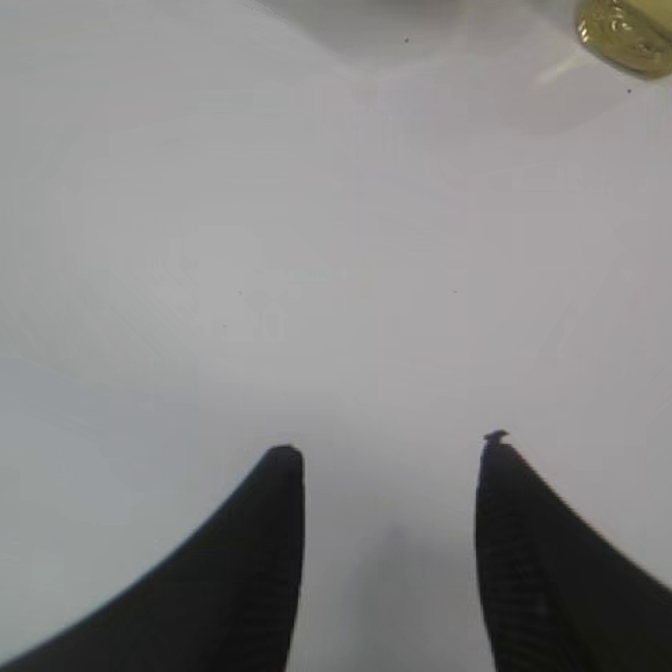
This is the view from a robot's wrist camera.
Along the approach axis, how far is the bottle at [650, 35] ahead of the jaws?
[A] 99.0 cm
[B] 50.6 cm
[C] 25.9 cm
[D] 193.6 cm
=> C
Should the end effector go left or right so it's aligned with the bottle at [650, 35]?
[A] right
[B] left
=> A
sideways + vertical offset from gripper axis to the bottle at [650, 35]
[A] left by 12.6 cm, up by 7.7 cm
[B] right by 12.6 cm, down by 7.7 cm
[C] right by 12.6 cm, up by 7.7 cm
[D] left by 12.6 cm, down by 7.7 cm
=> C
